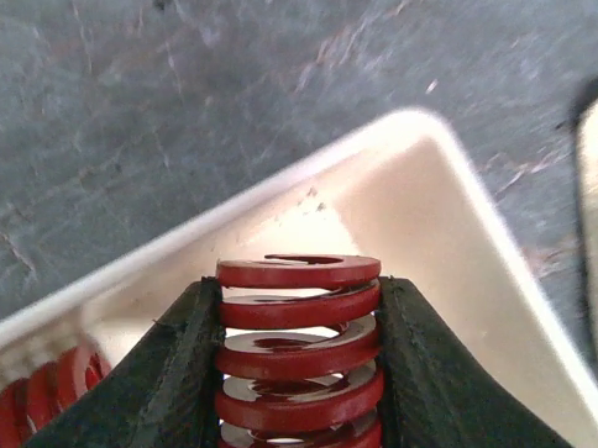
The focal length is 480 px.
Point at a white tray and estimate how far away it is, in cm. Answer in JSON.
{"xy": [393, 193], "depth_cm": 10.5}
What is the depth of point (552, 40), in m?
0.173
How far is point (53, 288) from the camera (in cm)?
13.6
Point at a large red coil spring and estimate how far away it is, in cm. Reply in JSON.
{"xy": [300, 390], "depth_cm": 7.8}
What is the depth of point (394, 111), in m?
0.159
